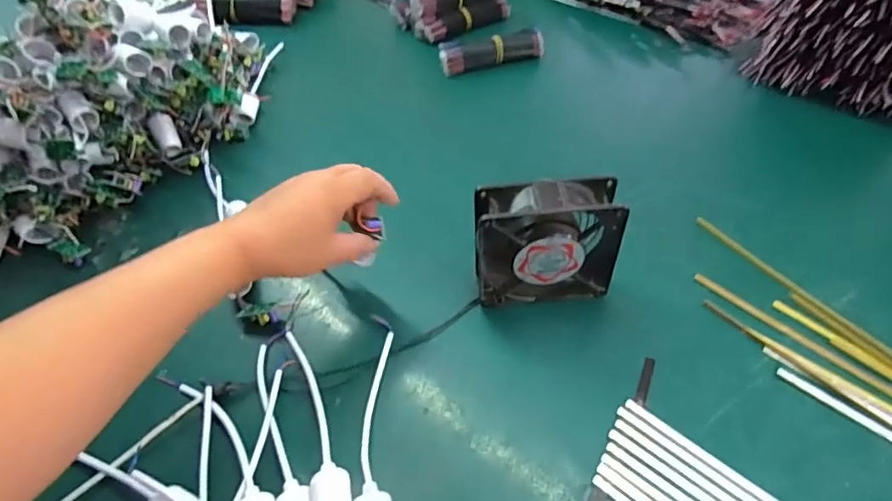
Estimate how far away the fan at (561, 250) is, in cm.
47.6
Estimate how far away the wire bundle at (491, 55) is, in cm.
77.9
